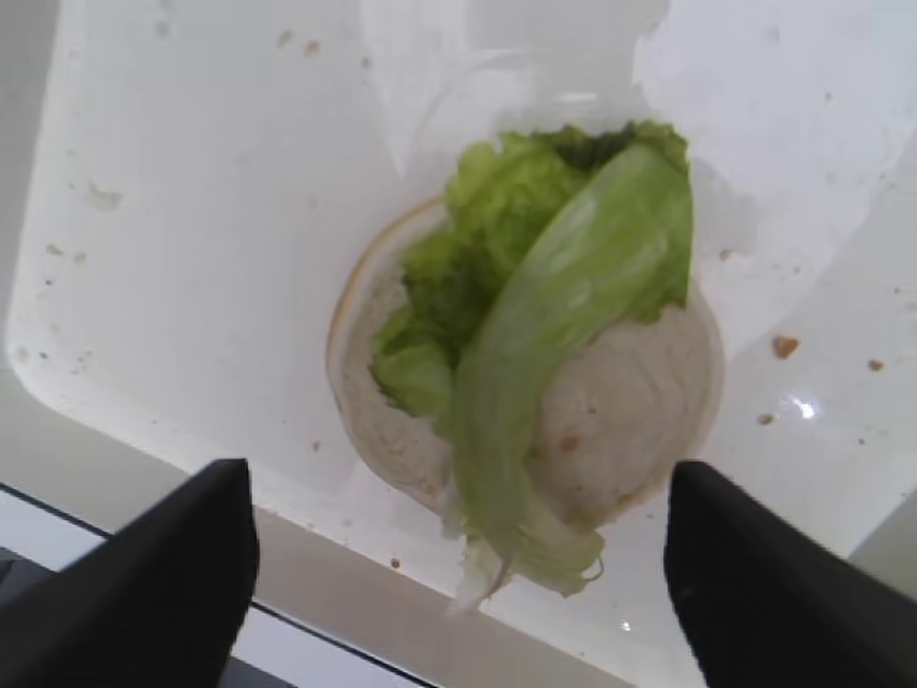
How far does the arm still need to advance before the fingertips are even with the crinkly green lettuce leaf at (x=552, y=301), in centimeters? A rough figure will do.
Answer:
3 centimeters.
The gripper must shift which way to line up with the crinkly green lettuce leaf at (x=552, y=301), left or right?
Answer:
Right.
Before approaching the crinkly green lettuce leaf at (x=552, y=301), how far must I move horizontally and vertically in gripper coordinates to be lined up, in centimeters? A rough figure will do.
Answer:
2 centimeters to the right, then 3 centimeters up.
